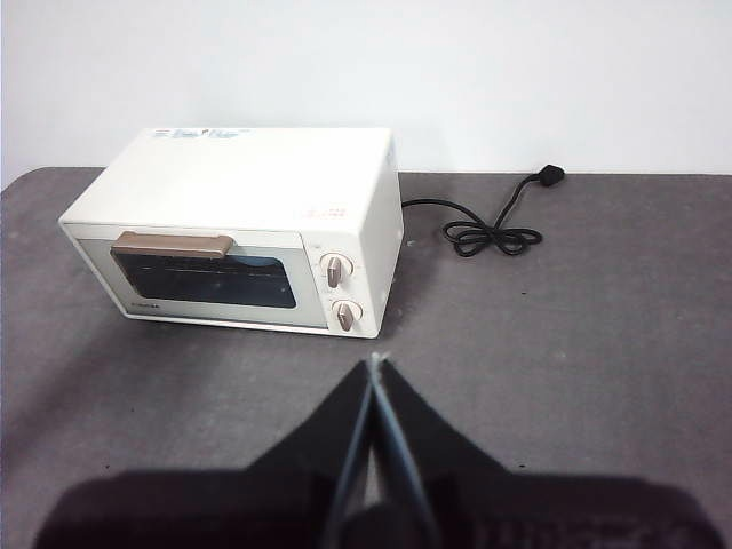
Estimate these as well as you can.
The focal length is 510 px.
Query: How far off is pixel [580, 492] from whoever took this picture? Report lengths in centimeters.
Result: ~5.6 cm.
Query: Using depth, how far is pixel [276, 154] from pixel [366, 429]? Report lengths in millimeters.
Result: ~569 mm.
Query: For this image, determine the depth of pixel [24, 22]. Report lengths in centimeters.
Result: ~84.2 cm.
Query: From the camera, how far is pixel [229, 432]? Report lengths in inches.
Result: ~23.7 in.
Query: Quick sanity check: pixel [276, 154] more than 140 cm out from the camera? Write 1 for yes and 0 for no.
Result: 0
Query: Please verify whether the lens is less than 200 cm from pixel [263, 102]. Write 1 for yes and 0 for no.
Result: 1
